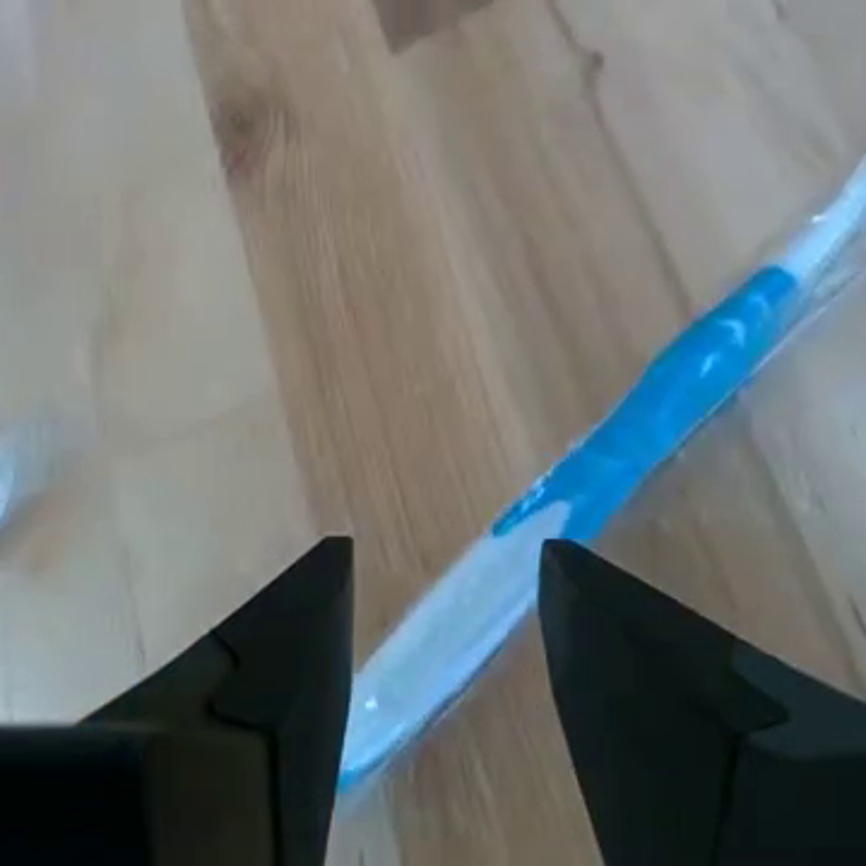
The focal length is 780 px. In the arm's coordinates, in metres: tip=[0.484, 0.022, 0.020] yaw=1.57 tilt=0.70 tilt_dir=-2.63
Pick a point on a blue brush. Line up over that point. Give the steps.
Blue brush: pixel (429, 660)
Going straight down, the gripper lands at: (492, 578)
Gap right in the picture ~ -0.011 m
Gap up in the picture ~ -0.014 m
Picture right, in the arm's axes = (cos(yaw), sin(yaw)) = (cos(1.57), sin(1.57)) = (0.001, 1.000)
Picture up, in the arm's axes = (-sin(yaw), cos(yaw)) = (-1.000, 0.001)
Move = gap right * picture right + gap up * picture up = -0.011 * (0.001, 1.000) + (-0.014) * (-1.000, 0.001) = (0.014, -0.011) m
Goal = tip + move = (0.484, 0.022) + (0.014, -0.011) = (0.498, 0.011) m
Distance to move = sqrt(0.014**2 + (-0.011)**2) = 0.018 m
Lined up to begin with (within 0.02 m)? 0.018 < 0.02, so yes
